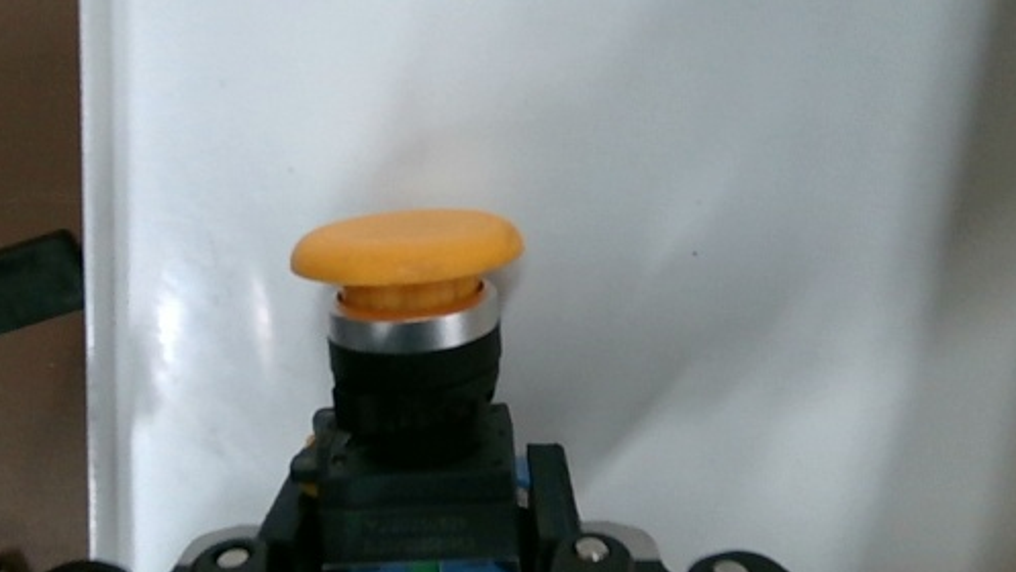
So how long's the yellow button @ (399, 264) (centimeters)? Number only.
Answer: 3.8
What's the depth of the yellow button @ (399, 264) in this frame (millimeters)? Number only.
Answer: 130
